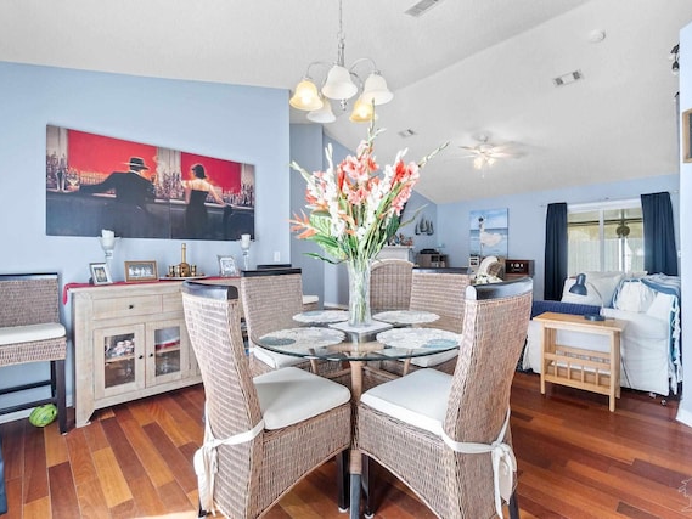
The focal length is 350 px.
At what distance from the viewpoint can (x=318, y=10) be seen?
2.46 m

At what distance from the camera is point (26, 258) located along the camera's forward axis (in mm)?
2484

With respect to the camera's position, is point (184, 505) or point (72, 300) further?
point (72, 300)

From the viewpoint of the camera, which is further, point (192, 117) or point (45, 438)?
point (192, 117)

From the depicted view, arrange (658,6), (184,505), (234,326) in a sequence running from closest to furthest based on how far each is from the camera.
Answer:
1. (234,326)
2. (184,505)
3. (658,6)

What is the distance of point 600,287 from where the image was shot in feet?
11.5

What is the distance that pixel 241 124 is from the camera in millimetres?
3515

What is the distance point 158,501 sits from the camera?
160 centimetres

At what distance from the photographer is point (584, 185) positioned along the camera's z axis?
5.96m

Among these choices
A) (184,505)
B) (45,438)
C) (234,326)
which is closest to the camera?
(234,326)

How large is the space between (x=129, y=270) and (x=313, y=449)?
2194 millimetres

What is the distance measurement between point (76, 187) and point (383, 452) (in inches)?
110

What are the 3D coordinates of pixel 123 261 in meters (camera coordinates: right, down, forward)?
(-1.76, 0.02, 2.86)

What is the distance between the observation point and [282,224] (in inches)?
149

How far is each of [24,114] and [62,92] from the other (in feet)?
0.95

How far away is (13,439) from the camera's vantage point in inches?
85.3

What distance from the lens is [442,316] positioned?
2.06 meters

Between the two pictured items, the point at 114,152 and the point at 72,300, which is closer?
the point at 72,300

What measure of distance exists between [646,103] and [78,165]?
567 cm

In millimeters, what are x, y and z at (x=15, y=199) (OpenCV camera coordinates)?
(-2225, -403, 2461)

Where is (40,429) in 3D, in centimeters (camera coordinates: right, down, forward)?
(-192, 107, 229)

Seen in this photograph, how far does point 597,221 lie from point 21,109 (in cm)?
749

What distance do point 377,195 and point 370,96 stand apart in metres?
0.91
